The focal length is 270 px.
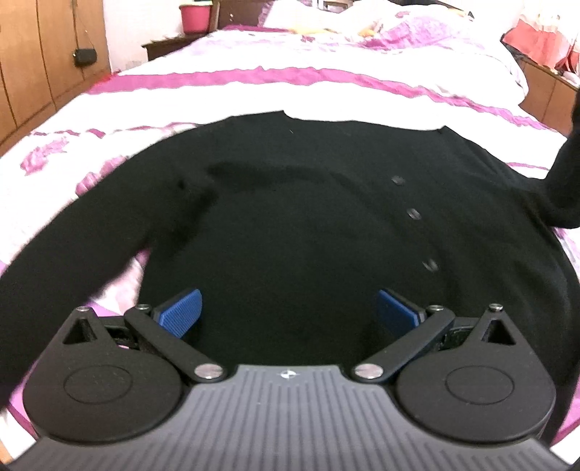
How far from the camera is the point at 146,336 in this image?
72 mm

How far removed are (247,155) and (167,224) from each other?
0.118m

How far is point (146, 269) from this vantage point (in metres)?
0.168

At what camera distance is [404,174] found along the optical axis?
0.278 metres

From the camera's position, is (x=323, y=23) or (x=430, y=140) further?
(x=323, y=23)

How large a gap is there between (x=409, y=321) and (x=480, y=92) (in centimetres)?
90.5

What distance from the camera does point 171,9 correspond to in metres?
1.503

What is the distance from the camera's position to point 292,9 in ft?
4.602

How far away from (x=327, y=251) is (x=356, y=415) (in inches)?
6.21

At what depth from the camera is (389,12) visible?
3.285 ft

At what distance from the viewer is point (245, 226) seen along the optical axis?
21.3cm

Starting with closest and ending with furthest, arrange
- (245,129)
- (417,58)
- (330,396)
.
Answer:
(330,396) → (245,129) → (417,58)

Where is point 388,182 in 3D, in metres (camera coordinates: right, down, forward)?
(0.102, -0.046, 0.264)

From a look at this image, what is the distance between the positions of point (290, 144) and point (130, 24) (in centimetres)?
250.5

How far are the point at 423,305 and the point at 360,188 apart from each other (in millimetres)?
127

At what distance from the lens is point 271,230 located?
0.694 feet

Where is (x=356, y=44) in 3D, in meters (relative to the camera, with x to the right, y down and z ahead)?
(0.307, -0.852, 1.022)

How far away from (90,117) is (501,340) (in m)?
0.660

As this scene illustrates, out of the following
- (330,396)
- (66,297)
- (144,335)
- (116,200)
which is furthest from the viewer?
(116,200)

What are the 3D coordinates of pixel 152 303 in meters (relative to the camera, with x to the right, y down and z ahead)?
(-0.091, 0.050, 0.157)

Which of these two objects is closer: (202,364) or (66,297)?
(202,364)

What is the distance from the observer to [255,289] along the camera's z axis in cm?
17.7

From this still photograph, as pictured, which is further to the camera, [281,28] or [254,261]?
[281,28]
